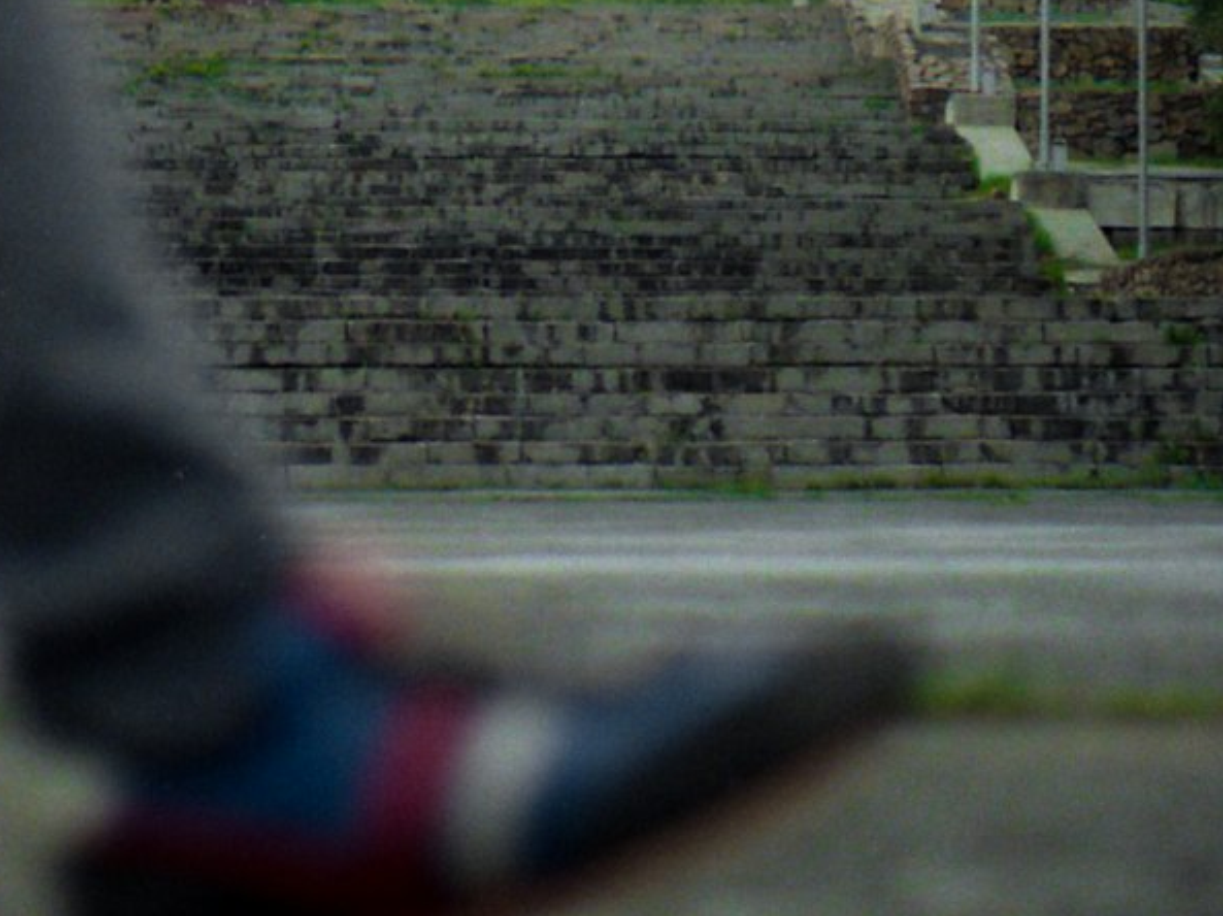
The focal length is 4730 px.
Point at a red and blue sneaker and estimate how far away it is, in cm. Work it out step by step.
Pixel: (434, 803)
Edge pixels: (69, 912), (912, 657)
Apparent size = √((912 − 69)² + (912 − 657)²) = 881 px
Real size ≈ 28.1 cm
Depth = focal length × real size ÷ apparent size = 4730 × 28.1 ÷ 881 = 150.9 cm
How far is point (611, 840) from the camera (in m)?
1.506
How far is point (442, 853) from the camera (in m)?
1.502
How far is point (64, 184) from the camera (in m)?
1.516
